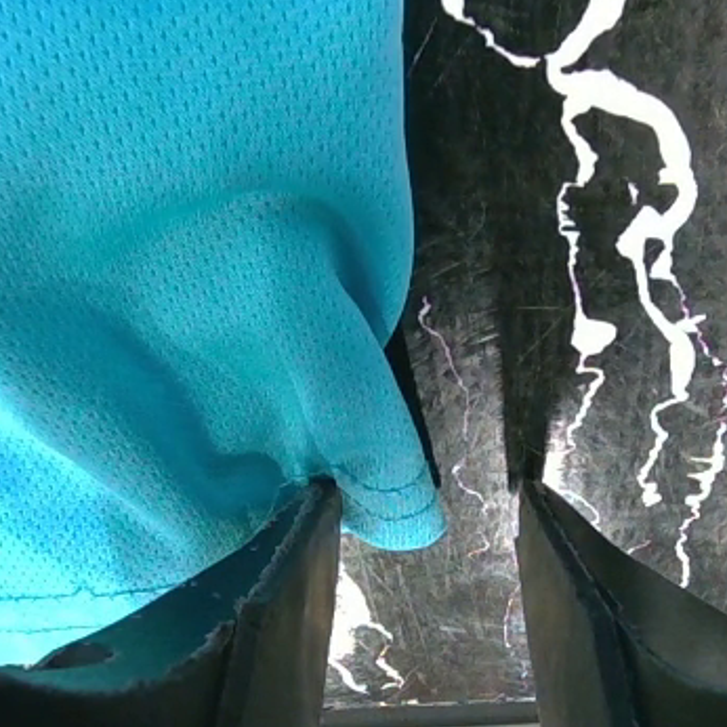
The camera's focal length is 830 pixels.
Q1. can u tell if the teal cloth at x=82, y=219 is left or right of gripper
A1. That's left.

